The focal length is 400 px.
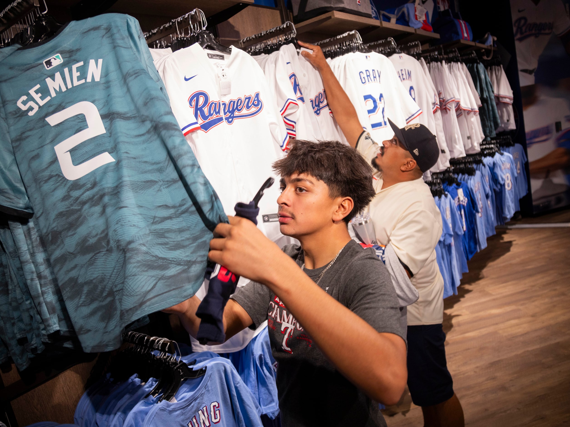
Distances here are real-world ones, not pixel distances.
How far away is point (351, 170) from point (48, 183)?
2.99 feet

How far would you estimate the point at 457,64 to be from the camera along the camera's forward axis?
424 cm

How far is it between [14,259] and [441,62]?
4.02 meters

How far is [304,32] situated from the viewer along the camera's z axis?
10.1 feet

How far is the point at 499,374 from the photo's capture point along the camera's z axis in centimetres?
283

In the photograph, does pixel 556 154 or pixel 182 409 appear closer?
pixel 182 409

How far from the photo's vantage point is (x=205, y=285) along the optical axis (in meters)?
1.66

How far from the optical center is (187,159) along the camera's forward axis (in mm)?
1003

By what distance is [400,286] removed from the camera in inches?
63.2

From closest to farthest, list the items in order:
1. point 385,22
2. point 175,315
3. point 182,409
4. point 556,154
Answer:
point 182,409, point 175,315, point 385,22, point 556,154

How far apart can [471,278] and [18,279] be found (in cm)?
447

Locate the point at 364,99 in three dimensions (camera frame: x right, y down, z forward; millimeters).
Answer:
(496, -711, 2527)

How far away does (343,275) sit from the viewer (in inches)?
46.5

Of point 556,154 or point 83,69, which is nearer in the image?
point 83,69

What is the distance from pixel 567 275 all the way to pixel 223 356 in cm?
386

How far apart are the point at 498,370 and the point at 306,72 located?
2.43m

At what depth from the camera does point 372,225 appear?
6.07 ft

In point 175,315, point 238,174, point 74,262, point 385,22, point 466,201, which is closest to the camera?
point 74,262

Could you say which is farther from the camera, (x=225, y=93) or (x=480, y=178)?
(x=480, y=178)

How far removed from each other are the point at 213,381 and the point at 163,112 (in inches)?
41.4

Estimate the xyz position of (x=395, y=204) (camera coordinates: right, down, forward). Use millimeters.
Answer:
(544, -46, 1992)

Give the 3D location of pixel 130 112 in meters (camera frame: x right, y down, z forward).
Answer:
(-0.43, -0.28, 1.10)

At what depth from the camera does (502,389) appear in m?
2.67
